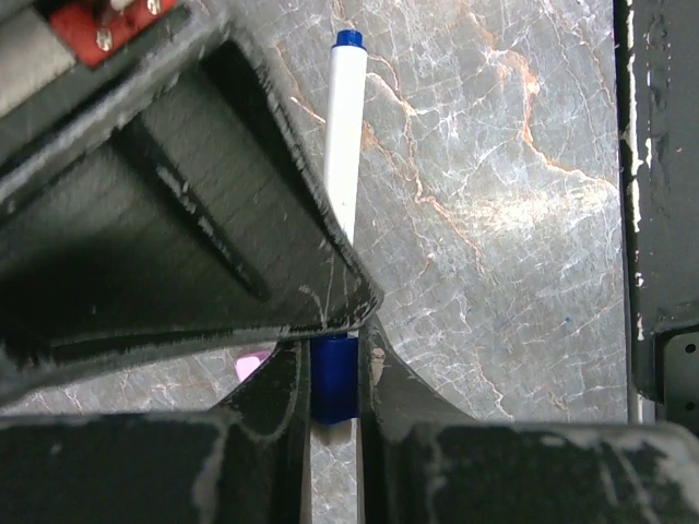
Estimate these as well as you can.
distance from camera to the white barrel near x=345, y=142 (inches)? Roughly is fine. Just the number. 5
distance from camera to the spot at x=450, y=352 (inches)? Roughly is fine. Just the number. 12
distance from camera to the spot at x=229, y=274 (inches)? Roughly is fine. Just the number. 4
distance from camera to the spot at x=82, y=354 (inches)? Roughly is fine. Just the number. 3
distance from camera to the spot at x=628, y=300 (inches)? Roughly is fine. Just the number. 11
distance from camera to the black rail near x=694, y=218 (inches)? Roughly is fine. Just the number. 10
